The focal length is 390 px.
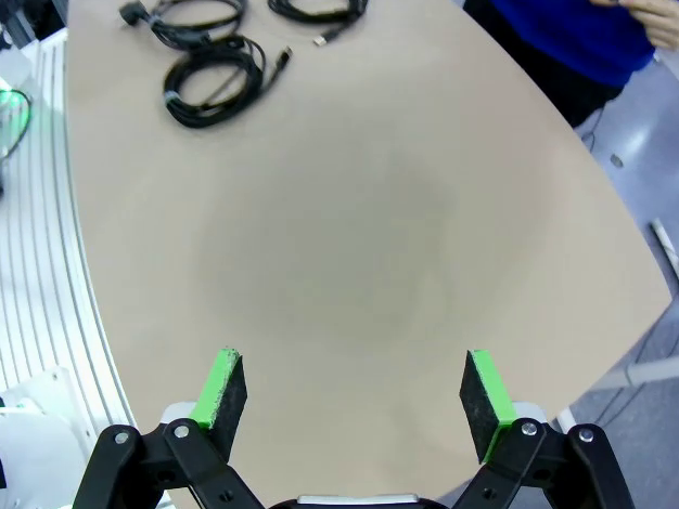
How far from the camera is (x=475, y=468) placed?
0.300 metres

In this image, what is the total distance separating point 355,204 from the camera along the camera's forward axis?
0.382 meters

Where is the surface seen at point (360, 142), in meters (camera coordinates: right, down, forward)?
(0.022, -0.120, 0.407)

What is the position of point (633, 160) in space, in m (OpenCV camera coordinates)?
(1.492, -0.486, 1.553)

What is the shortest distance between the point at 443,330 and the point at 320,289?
0.385 feet

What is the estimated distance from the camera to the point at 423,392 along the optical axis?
324mm

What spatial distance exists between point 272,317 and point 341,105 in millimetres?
247

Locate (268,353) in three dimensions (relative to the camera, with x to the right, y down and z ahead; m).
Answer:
(-0.062, 0.086, 0.330)

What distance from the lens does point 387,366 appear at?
33.1cm

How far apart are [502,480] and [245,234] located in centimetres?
32.7

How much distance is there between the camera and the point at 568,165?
0.417 m

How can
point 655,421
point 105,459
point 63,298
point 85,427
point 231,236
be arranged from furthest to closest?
point 655,421, point 63,298, point 85,427, point 231,236, point 105,459

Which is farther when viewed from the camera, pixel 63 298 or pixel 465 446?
pixel 63 298

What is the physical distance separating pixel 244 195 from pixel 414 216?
16.9 centimetres

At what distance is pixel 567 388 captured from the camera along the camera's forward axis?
327mm

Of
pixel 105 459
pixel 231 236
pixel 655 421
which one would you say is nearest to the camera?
pixel 105 459

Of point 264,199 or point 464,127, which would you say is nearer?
point 264,199

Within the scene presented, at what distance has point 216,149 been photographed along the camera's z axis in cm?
39.7

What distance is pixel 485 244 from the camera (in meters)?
0.375

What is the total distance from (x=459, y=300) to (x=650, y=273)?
273mm

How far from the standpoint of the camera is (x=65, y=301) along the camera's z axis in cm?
47.5

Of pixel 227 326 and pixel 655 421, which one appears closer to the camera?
pixel 227 326

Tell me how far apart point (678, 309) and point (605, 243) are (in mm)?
1539
